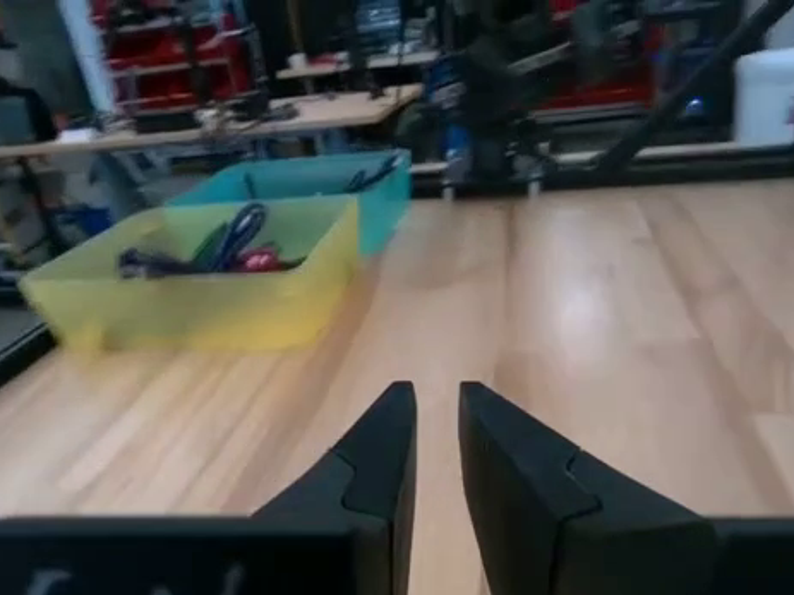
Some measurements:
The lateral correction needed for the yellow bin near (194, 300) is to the left.
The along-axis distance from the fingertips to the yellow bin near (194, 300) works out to 30.3 cm.
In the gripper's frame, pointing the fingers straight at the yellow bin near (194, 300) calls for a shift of 15.9 cm to the left and 7.9 cm down.
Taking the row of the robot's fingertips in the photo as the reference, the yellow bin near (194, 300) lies above it.
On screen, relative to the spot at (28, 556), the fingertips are higher.
